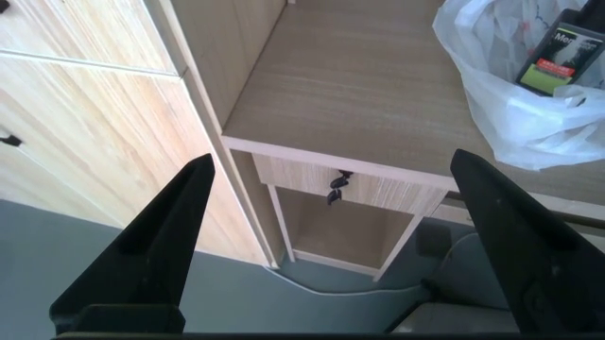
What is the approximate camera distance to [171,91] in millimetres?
341

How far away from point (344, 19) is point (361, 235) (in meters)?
0.603

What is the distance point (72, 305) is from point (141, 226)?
0.085 ft

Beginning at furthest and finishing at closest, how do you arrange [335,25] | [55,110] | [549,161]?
1. [335,25]
2. [55,110]
3. [549,161]

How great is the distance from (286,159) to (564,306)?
0.353 metres

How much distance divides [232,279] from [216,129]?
701mm

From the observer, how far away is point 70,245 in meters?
1.063

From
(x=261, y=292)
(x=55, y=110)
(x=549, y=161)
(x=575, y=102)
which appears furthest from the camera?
(x=261, y=292)

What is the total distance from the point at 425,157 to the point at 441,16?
248 millimetres

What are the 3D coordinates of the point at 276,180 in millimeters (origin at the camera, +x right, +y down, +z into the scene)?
(-43, 8, 510)

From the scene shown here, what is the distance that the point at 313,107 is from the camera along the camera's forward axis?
0.431 meters

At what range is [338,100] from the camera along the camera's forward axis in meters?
0.436

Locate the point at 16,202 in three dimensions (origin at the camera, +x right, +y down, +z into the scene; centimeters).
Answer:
(-106.3, 9.8, 114.6)

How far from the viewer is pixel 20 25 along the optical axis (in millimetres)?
310

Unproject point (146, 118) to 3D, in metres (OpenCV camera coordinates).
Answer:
(-0.200, -0.074, 0.398)

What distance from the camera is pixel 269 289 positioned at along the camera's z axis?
96.6 cm

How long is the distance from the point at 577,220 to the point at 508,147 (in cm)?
20.6

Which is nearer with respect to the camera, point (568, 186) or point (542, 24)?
point (568, 186)

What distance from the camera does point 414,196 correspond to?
450mm

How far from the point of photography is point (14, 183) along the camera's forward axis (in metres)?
0.875

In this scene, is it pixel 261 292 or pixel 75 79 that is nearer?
pixel 75 79

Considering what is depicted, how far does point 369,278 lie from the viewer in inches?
38.12

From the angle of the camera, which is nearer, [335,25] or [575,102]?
[575,102]
